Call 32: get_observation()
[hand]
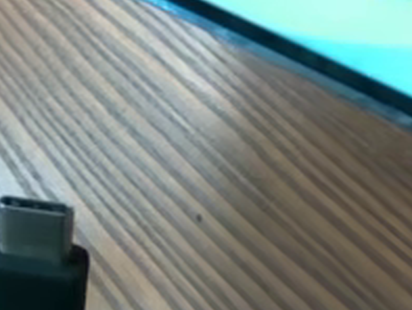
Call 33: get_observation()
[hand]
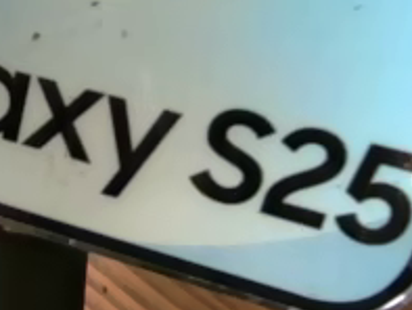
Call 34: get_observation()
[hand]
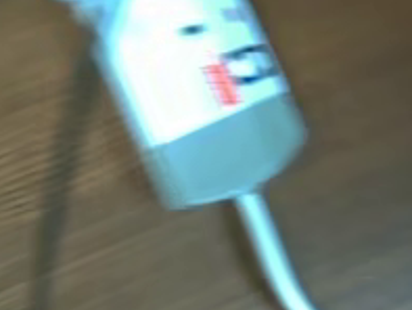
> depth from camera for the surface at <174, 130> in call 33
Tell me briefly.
Depth: 6 cm.
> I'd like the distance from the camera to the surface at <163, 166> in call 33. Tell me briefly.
Close to 6 cm.
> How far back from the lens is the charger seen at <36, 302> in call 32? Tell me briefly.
Roughly 8 cm from the viewpoint.
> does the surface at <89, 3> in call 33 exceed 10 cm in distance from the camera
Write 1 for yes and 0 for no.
0
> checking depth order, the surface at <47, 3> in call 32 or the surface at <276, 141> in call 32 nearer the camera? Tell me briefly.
The surface at <276, 141> in call 32, it seems.
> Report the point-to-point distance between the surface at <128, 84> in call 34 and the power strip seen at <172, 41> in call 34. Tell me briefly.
Best guess: 3 cm.
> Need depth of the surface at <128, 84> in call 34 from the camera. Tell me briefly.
The depth is 30 cm.
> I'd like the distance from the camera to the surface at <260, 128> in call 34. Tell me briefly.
It's roughly 31 cm from the lens.
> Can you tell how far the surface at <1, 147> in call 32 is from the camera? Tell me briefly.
Close to 34 cm.
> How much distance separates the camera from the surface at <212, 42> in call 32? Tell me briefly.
The depth is 30 cm.
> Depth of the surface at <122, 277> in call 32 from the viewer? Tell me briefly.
It's 30 cm away.
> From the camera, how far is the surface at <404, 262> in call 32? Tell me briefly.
The depth is 26 cm.
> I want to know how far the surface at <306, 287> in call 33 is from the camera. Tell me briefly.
About 7 cm.
